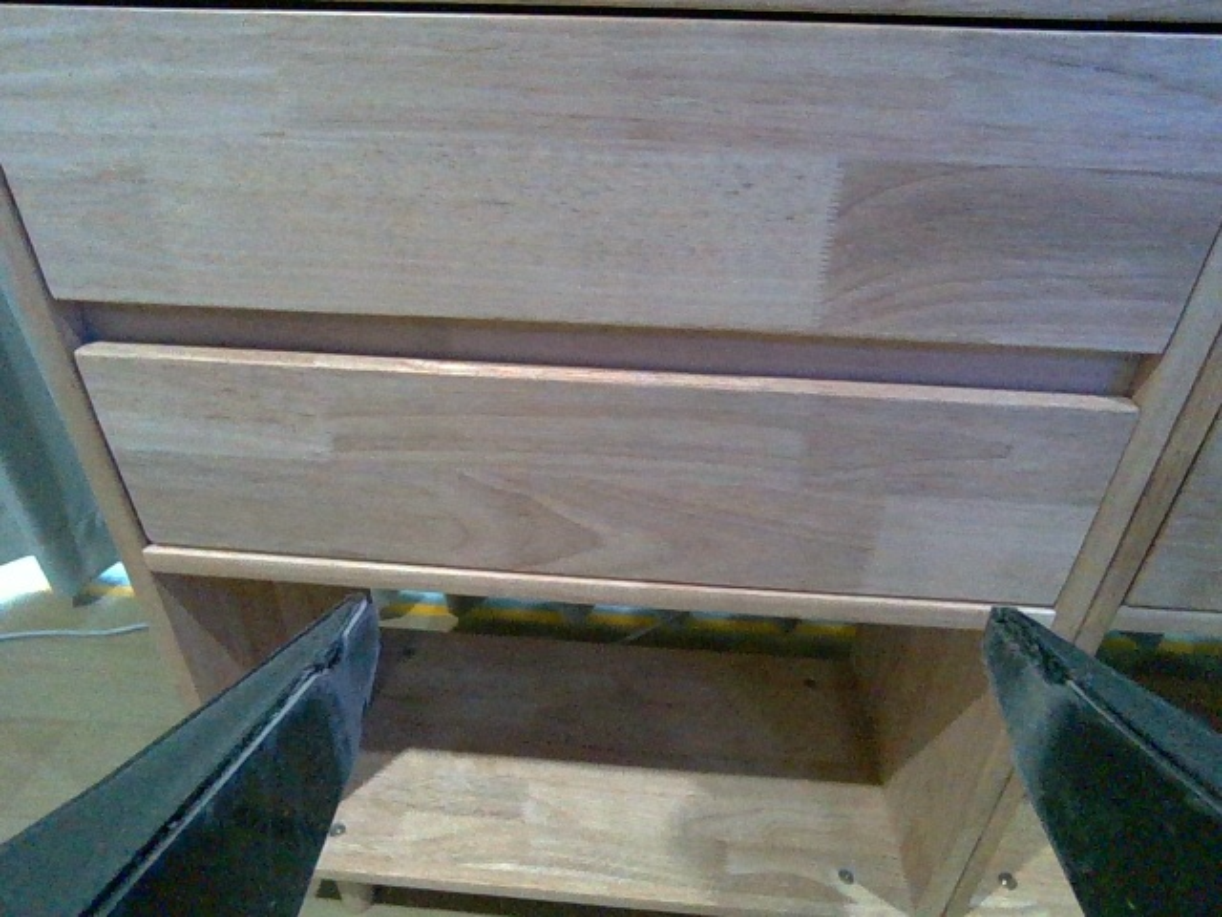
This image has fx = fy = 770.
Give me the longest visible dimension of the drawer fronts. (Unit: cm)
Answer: Roughly 54.5 centimeters.
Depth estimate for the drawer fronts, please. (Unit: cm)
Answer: 40.9 centimeters or so.
